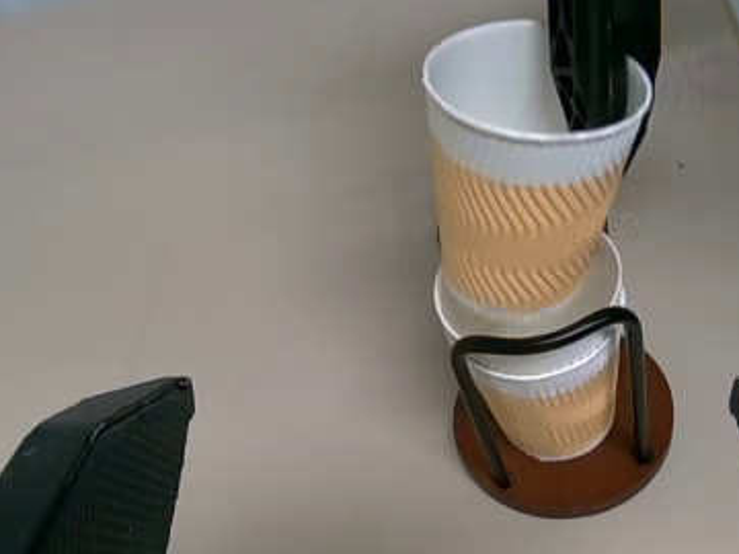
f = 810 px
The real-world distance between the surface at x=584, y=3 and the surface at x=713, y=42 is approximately 30.5 cm.
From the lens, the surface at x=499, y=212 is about 26.3 cm away.
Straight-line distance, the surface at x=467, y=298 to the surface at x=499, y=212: 5.1 cm.
